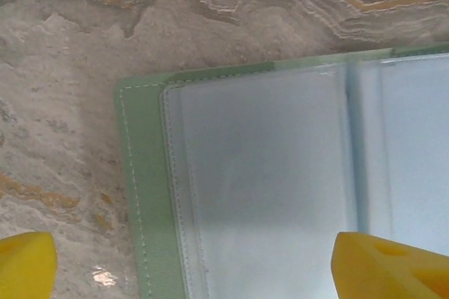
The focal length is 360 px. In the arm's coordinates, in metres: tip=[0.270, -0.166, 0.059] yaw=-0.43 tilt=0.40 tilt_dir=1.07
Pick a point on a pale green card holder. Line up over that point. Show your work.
Pale green card holder: pixel (253, 163)
Where the gripper would land: (190, 203)
Error right in the image ~ 0.025 m
Error up in the image ~ 0.016 m
Image right, in the arm's axes = (cos(yaw), sin(yaw)) = (cos(-0.43), sin(-0.43)) = (0.909, -0.417)
Image up, in the arm's axes = (-sin(yaw), cos(yaw)) = (0.417, 0.909)
Move = error right * image right + error up * image up = 0.025 * (0.909, -0.417) + 0.016 * (0.417, 0.909) = (0.029, 0.004) m
New position = tip + move = (0.270, -0.166) + (0.029, 0.004) = (0.299, -0.162) m
Length of the move = sqrt(0.029**2 + 0.004**2) = 0.029 m
Lined up before the move (within 0.02 m)? 0.029 >= 0.02, so no
